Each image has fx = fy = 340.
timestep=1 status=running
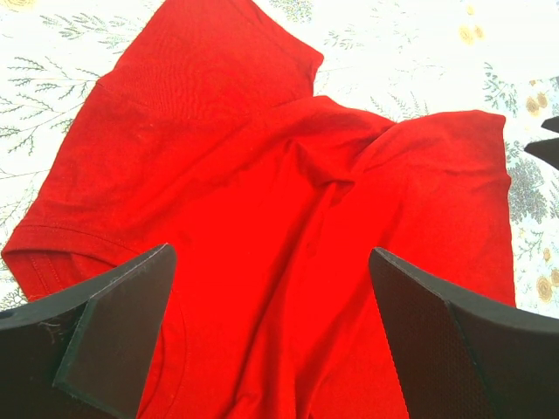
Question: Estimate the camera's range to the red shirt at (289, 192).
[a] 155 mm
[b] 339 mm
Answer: b

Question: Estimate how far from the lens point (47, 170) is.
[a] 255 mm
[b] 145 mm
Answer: a

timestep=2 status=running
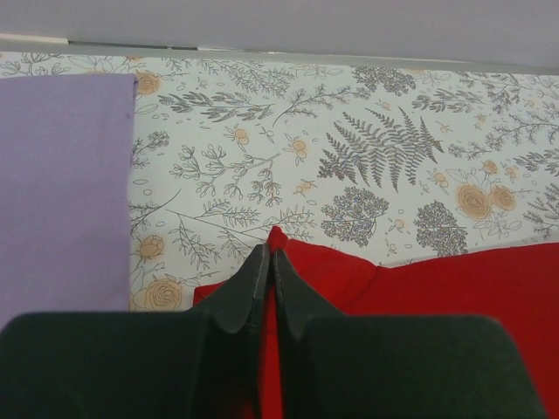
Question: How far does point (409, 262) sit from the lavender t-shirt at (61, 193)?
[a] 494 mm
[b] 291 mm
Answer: b

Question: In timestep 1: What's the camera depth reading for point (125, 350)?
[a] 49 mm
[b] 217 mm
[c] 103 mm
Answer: c

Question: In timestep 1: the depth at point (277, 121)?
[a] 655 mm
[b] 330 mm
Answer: b

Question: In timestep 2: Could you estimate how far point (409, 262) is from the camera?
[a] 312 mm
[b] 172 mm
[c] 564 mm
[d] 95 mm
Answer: a

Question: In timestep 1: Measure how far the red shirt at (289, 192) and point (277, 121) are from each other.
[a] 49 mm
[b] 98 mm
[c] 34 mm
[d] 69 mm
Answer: d

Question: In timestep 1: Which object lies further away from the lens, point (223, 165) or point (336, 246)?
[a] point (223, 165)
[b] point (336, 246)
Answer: b

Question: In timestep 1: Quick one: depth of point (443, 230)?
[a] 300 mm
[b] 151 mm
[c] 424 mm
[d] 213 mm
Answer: c

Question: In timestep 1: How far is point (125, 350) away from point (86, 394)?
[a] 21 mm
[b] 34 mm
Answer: a

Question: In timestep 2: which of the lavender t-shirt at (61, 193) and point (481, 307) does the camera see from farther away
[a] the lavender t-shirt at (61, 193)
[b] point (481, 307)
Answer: b

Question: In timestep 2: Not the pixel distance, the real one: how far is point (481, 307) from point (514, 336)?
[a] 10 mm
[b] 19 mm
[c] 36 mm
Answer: c

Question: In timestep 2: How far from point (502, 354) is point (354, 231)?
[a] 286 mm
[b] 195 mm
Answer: a

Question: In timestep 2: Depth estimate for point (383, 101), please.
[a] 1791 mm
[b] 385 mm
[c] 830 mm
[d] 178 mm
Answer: b

